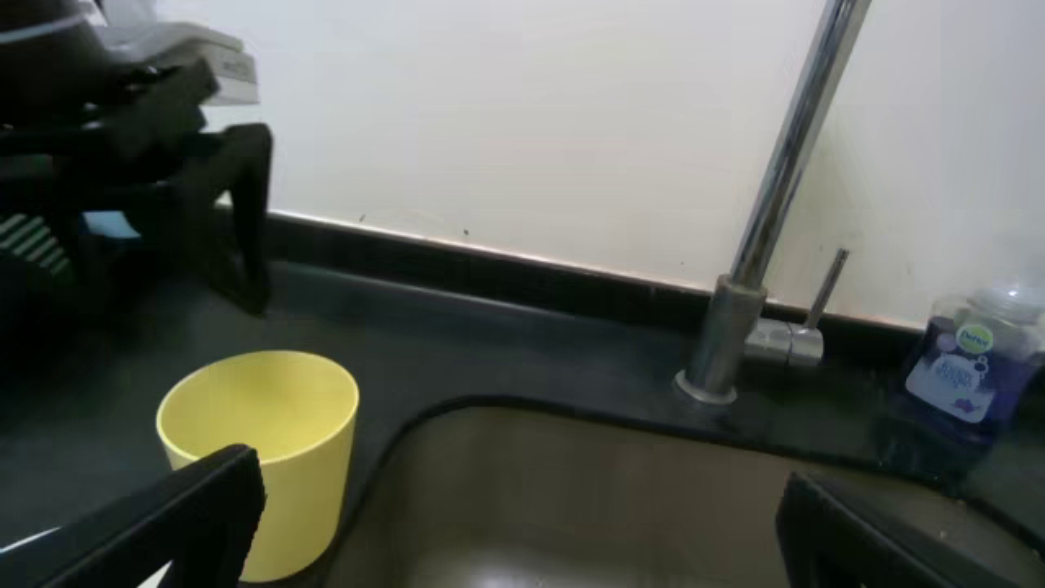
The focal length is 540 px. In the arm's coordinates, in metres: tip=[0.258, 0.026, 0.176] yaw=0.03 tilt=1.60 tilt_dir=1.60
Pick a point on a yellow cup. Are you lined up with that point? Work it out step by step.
Yellow cup: at (262, 433)
Going straight down, the gripper lands: below the picture
Gap right in the picture: about -0.118 m
Gap up in the picture: about 0.132 m
Picture right, in the arm's axes = (cos(yaw), sin(yaw)) = (cos(0.03), sin(0.03)) = (1.000, 0.030)
Picture up, in the arm's axes = (-sin(yaw), cos(yaw)) = (-0.030, 1.000)
Move = gap right * picture right + gap up * picture up = -0.118 * (1.000, 0.030) + 0.132 * (-0.030, 1.000) = (-0.122, 0.128) m
Goal = tip + move = (0.258, 0.026) + (-0.122, 0.128) = (0.136, 0.154) m
Distance to move = sqrt((-0.122)^2 + 0.128^2) = 0.177 m
Lined up (within 0.02 m)? 0.177 >= 0.02, so no
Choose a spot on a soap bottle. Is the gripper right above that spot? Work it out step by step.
Soap bottle: at (964, 368)
Going straight down, the gripper lands: below the picture
Gap right in the picture: about 0.340 m
Gap up in the picture: about 0.262 m
Picture right, in the arm's axes = (cos(yaw), sin(yaw)) = (cos(0.03), sin(0.03)) = (1.000, 0.030)
Picture up, in the arm's axes = (-sin(yaw), cos(yaw)) = (-0.030, 1.000)
Move = gap right * picture right + gap up * picture up = 0.340 * (1.000, 0.030) + 0.262 * (-0.030, 1.000) = (0.332, 0.272) m
Goal = tip + move = (0.258, 0.026) + (0.332, 0.272) = (0.590, 0.298) m
Distance to move = sqrt(0.332^2 + 0.272^2) = 0.429 m
Lined up (within 0.02 m)? 0.429 >= 0.02, so no
